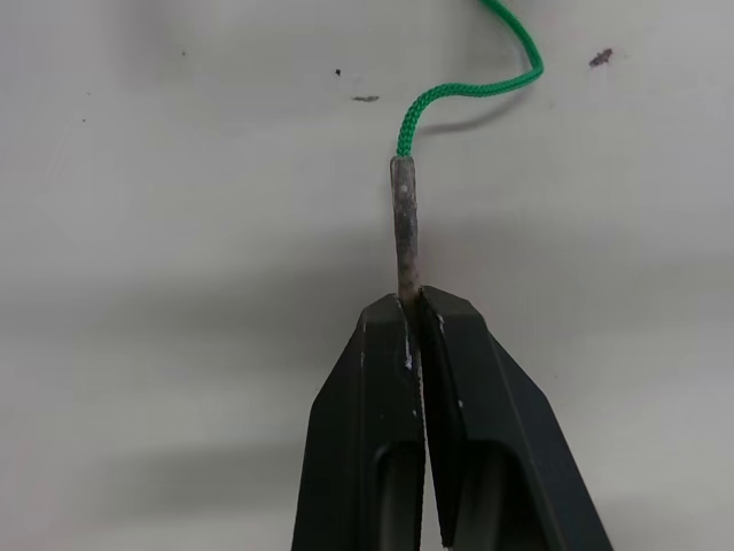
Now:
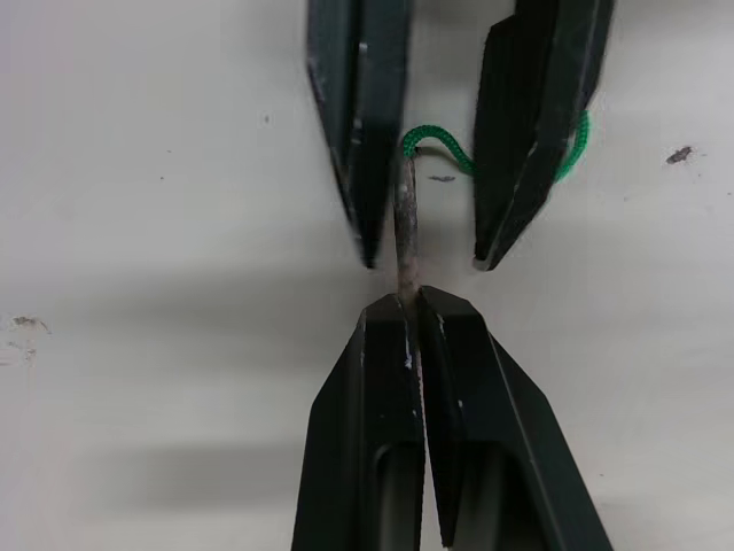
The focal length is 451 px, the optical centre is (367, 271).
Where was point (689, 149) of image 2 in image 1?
[611, 51]
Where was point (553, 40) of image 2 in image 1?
moved
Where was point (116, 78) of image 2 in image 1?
[25, 22]
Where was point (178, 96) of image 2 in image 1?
[92, 37]
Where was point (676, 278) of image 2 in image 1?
[609, 177]
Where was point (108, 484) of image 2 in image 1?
[52, 430]
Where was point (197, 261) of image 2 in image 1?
[126, 198]
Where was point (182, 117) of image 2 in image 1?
[99, 57]
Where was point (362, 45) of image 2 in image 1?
out of view
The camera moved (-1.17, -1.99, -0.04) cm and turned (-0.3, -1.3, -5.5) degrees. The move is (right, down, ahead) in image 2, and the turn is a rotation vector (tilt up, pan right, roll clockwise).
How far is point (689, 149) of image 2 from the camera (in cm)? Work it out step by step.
Same point in image 1: (611, 51)
Lens distortion: small
With the camera's turn undone = (611, 51) rotated by (0.3, 1.3, 5.5) degrees = (646, 70)
Parallax in y = 70 - 149 = -79 px
Pixels from centre = 70 - 271 = -201 px
Depth = (focal length * move down - pixels from centre * move ahead) / parallax = (451 * (-1.99) - (-201) * (-0.04)) / (-79) = (-897.49 - 8.04) / (-79) = -905.53 / (-79) = 11.5 cm
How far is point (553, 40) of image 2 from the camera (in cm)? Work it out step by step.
Same point in image 1: it moved, so can't triangulate
Estimated depth: about 7.0 cm
